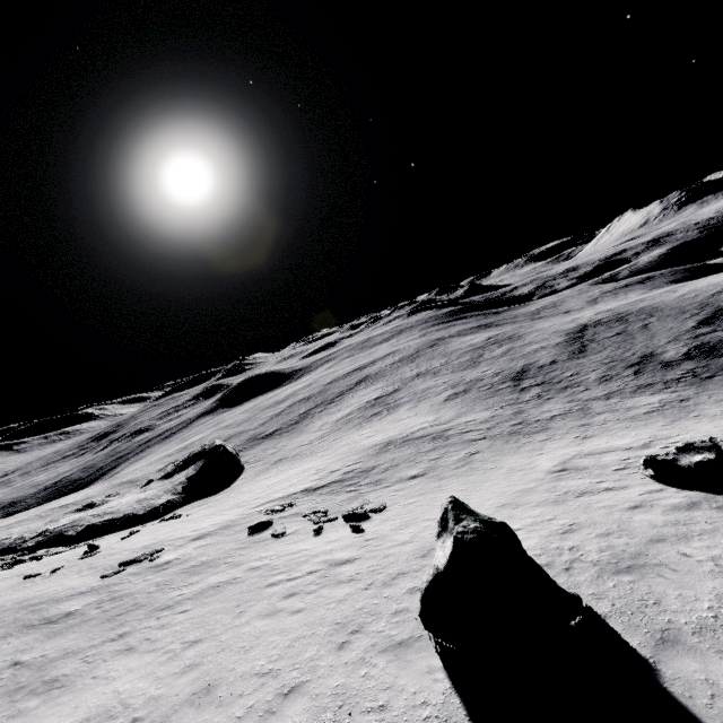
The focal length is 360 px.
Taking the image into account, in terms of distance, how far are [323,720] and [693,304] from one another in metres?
58.0

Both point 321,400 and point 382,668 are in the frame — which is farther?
point 321,400

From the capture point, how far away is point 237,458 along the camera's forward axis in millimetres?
51531

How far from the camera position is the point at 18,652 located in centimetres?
1171

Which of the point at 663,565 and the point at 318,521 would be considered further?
the point at 318,521

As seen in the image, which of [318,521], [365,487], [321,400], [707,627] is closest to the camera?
[707,627]

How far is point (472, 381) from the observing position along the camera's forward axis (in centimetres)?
4675

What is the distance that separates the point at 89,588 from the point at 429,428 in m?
24.8

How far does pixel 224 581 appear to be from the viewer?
1330 cm

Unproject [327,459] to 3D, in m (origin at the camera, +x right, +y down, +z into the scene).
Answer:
(-3.26, 9.24, 34.19)

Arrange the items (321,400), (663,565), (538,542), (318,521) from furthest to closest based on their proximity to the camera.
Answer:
(321,400) > (318,521) > (538,542) > (663,565)

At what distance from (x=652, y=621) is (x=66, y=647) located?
15.9 meters

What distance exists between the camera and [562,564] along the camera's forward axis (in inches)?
376

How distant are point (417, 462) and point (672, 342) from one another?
3086 cm

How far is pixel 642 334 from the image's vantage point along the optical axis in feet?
135

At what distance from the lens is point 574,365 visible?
1551 inches

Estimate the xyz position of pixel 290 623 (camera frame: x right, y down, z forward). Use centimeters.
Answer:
(-187, 693, 958)

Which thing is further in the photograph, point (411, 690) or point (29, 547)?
point (29, 547)

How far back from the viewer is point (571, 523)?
466 inches

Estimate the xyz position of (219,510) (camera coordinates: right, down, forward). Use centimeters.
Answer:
(-1090, 1142, 2780)

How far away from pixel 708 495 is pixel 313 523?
15525 mm

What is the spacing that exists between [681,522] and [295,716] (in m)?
11.4

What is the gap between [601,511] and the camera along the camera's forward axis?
12359mm
